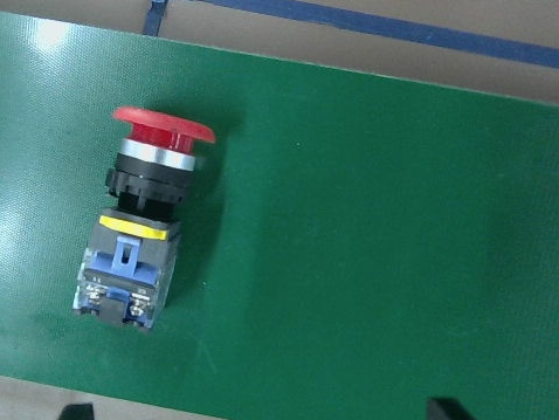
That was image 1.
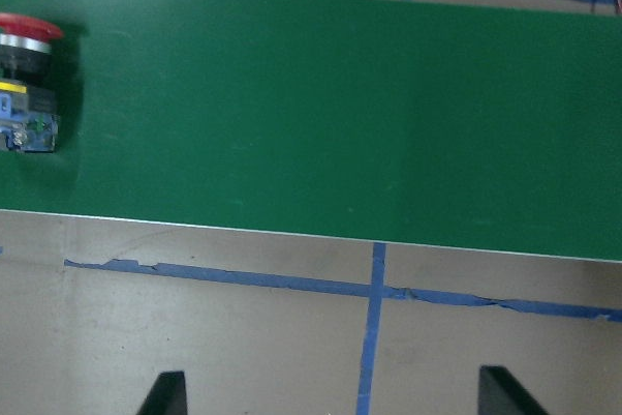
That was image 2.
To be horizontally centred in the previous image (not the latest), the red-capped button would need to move right.
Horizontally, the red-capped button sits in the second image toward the left.
